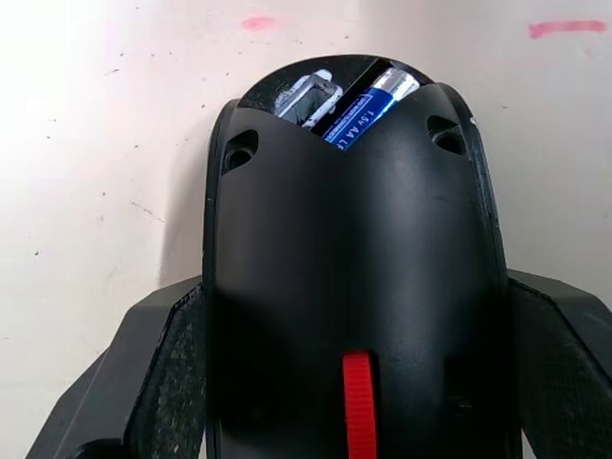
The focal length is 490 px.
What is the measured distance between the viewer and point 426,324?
0.082m

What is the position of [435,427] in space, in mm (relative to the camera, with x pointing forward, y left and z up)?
(78, -21, -32)

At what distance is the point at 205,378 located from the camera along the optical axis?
87 mm

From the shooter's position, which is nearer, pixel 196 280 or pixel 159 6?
pixel 196 280

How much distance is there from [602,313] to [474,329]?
0.067 feet

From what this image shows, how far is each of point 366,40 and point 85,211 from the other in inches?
3.54

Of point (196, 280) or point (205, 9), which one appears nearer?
point (196, 280)

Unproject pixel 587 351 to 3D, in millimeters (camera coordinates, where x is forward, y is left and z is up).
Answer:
(63, -36, -16)

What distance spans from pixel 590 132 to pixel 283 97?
78 millimetres

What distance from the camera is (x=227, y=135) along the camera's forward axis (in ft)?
0.348

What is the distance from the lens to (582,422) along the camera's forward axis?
6.3 centimetres

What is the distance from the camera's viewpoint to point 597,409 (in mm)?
59

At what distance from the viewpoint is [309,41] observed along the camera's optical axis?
14.2cm

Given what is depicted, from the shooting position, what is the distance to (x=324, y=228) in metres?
0.089

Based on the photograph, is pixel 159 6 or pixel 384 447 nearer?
pixel 384 447

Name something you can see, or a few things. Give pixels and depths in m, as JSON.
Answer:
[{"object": "blue battery", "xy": [365, 112], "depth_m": 0.101}, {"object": "grey receiver", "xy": [307, 101], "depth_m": 0.106}]

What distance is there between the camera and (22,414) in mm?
103

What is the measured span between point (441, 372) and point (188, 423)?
0.041 m
